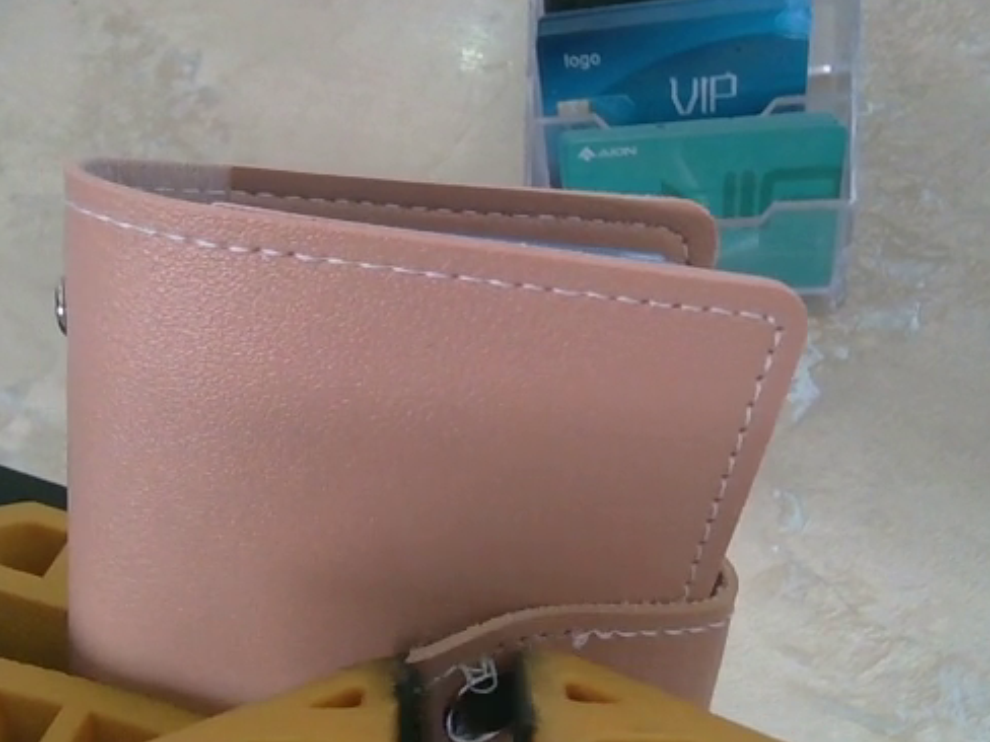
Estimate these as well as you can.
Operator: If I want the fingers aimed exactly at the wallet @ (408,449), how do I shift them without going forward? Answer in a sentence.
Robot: To face the wallet @ (408,449) head-on, the hand should translate 0.6 cm to the left and 3.2 cm up.
